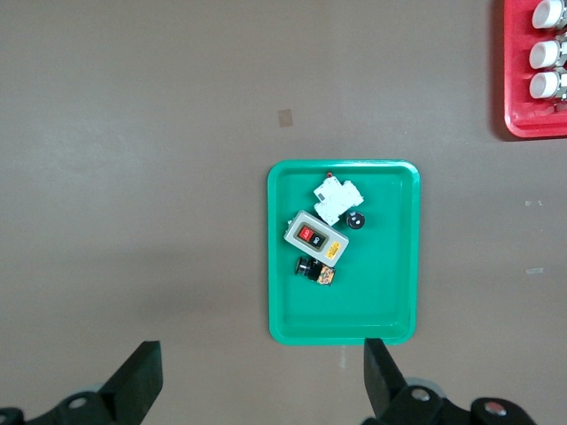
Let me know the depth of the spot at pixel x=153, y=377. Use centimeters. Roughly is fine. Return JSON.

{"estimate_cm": 14}

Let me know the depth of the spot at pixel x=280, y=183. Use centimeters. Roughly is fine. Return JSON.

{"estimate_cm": 60}

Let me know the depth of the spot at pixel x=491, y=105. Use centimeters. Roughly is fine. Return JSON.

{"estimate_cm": 60}

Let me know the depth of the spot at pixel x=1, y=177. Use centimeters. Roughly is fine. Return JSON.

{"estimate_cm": 61}

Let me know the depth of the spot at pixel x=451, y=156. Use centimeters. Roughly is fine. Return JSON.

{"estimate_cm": 61}

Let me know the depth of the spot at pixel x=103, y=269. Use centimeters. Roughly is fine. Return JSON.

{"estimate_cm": 63}

